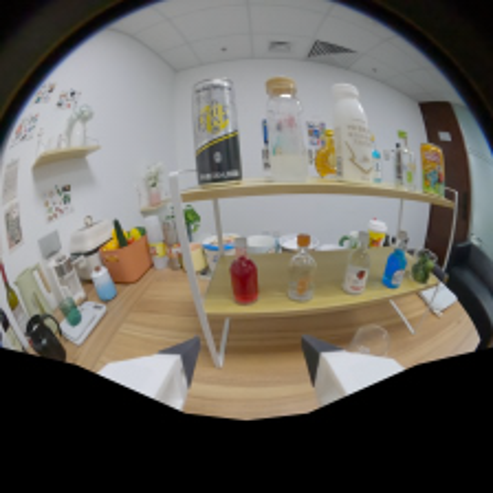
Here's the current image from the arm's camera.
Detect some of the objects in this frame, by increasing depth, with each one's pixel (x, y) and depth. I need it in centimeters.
white plastic bottle: [351, 122]; 16.9 cm
black and silver can: [216, 137]; 18.5 cm
clear bottle with orange cap: [289, 155]; 19.6 cm
clear drinking glass: [368, 340]; 23.1 cm
blue bottle: [397, 263]; 24.3 cm
clear bottle with cork: [357, 269]; 24.8 cm
clear bottle with orange cap: [302, 269]; 25.0 cm
red liquid bottle: [243, 274]; 25.5 cm
two-tier wooden shelf rack: [271, 269]; 36.8 cm
orange basket: [126, 265]; 59.7 cm
white plastic bottle: [155, 234]; 68.0 cm

